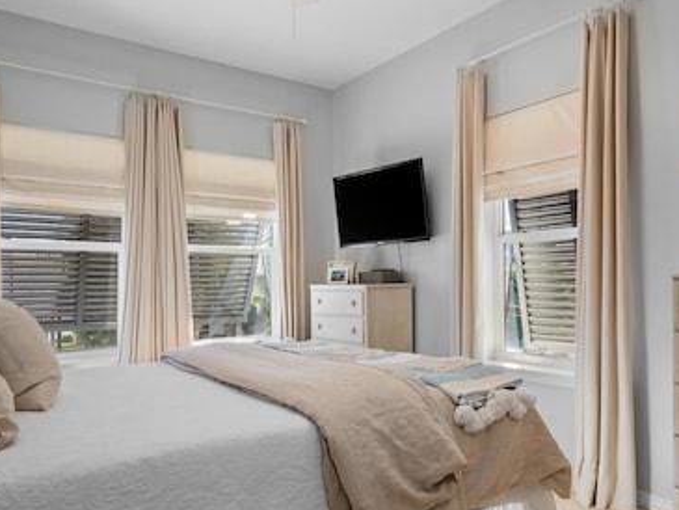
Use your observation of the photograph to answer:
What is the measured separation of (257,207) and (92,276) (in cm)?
128

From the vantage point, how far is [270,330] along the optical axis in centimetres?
479

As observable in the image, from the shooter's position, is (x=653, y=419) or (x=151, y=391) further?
(x=653, y=419)

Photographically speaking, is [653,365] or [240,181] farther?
[240,181]

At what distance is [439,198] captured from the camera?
389 cm

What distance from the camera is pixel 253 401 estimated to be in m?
1.80

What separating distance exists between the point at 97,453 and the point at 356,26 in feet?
10.8

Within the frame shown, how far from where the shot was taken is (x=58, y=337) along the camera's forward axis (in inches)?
160

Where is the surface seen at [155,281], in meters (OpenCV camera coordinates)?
(-1.24, 0.20, 4.11)

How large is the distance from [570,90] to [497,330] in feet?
4.87

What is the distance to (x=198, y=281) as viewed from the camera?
4.54 metres

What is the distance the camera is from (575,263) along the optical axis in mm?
3016

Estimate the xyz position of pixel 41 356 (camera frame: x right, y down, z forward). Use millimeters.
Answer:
(-917, 323, 1892)

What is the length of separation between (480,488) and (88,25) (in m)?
3.76

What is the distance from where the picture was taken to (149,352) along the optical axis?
403 centimetres

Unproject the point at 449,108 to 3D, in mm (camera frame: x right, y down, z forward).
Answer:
(755, -979, 3836)

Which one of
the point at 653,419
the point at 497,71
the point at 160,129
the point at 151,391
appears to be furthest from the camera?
the point at 160,129

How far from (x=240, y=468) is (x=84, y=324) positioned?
313 centimetres

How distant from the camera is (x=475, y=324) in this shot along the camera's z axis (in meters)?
3.47

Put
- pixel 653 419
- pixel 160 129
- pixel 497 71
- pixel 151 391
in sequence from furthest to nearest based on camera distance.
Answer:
1. pixel 160 129
2. pixel 497 71
3. pixel 653 419
4. pixel 151 391

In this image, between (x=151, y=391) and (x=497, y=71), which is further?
(x=497, y=71)

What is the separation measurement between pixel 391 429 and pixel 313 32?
3.13 meters

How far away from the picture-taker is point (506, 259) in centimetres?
352
